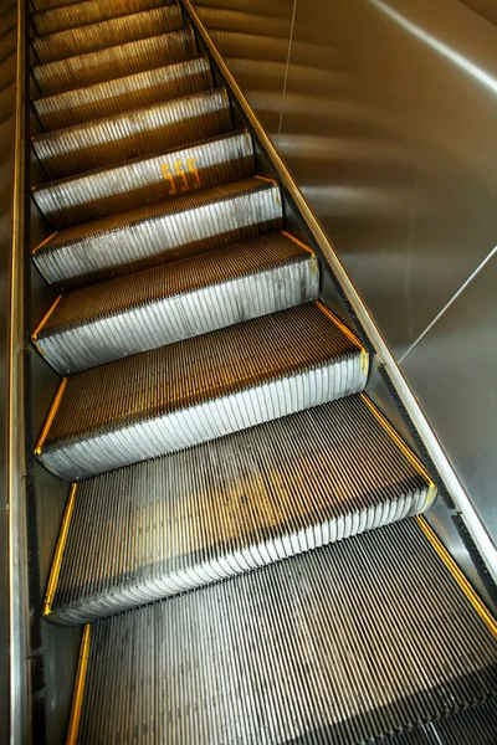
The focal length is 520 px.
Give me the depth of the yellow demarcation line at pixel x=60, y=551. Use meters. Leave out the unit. 1.28
